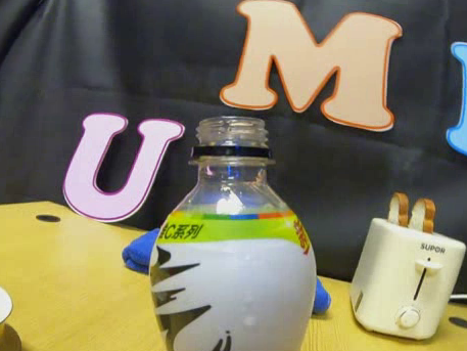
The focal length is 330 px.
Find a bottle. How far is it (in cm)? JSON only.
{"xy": [232, 265], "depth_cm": 10.2}
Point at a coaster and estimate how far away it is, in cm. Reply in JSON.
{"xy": [10, 347], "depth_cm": 18.0}
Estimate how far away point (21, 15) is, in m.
0.689
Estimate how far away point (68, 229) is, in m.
0.651
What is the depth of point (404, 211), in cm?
50.0
